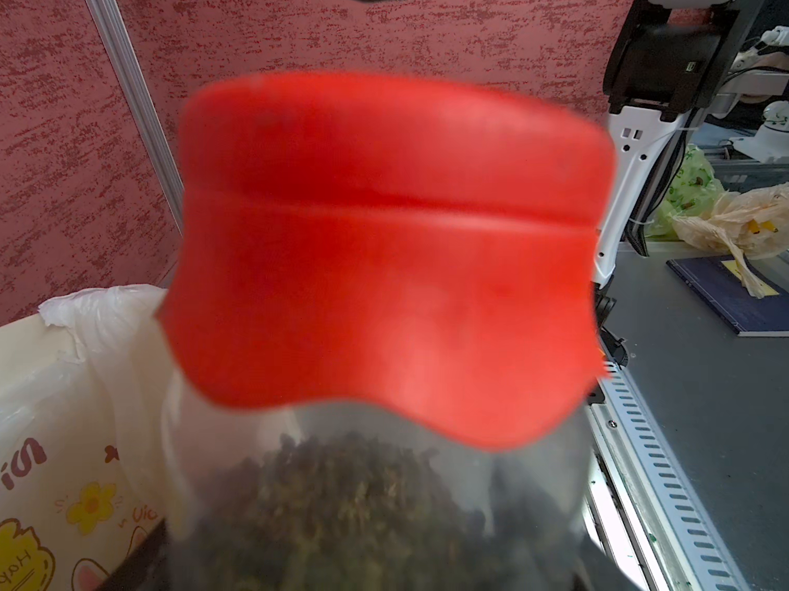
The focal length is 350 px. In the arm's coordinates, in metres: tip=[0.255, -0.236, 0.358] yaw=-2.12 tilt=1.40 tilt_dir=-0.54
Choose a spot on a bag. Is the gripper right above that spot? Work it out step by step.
Bag: pixel (23, 501)
Where the gripper would land: below the image
Gap right in the image ≈ -0.246 m
Gap up in the image ≈ 0.061 m
Image right, in the arm's axes = (cos(yaw), sin(yaw)) = (cos(-2.12), sin(-2.12)) = (-0.522, -0.853)
Image up, in the arm's axes = (-sin(yaw), cos(yaw)) = (0.853, -0.522)
Move = gap right · image right + gap up · image up = -0.246 · (-0.522, -0.853) + 0.061 · (0.853, -0.522) = (0.180, 0.178) m
Target = tip + move = (0.255, -0.236) + (0.180, 0.178) = (0.435, -0.058) m
Length of the move = √(0.180² + 0.178²) = 0.253 m
Lined up (within 0.02 m)? 0.253 ≥ 0.02, so no
